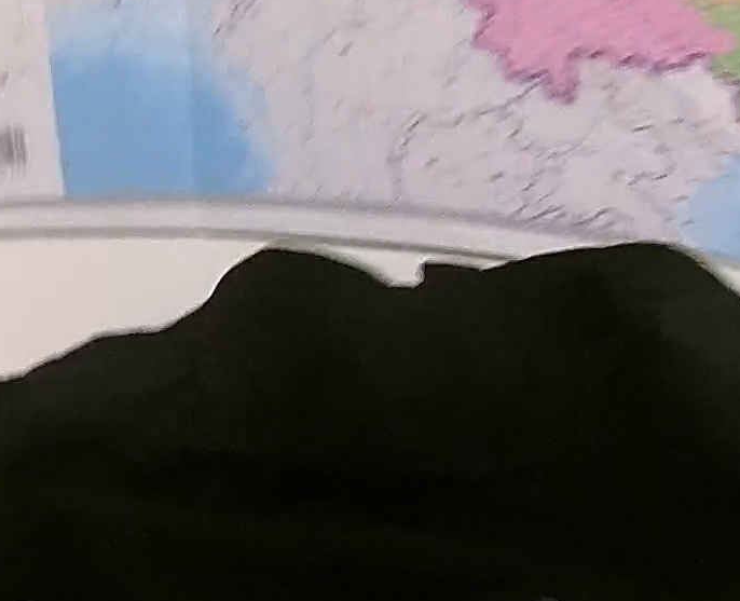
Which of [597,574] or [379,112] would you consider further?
[379,112]

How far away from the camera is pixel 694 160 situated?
10.43 inches

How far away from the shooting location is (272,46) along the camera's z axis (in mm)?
272

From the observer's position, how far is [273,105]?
11.17 inches

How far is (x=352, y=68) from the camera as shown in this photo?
27.3 centimetres

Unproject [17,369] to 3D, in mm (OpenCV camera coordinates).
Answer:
(-216, 36, 370)

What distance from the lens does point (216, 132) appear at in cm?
29.2

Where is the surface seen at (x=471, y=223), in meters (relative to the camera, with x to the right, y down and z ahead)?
(0.045, -0.035, 0.295)

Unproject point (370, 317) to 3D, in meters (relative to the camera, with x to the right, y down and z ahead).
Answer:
(0.000, 0.005, 0.197)

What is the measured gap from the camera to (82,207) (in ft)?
1.040

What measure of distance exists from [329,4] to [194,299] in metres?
0.161

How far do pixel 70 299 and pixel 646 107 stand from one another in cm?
30.4

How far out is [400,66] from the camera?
0.270 meters

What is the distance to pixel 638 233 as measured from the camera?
0.284 metres

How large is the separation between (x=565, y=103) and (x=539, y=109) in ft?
0.038

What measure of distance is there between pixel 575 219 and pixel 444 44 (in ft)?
0.306

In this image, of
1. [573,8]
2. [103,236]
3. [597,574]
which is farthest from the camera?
[103,236]

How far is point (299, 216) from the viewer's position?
0.306 m

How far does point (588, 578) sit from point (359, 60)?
21.7cm

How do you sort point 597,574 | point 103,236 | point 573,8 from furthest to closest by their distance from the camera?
point 103,236
point 573,8
point 597,574

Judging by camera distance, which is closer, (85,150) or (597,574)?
(597,574)

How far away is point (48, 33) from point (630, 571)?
1.046 feet

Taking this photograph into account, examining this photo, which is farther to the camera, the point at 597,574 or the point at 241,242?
the point at 241,242
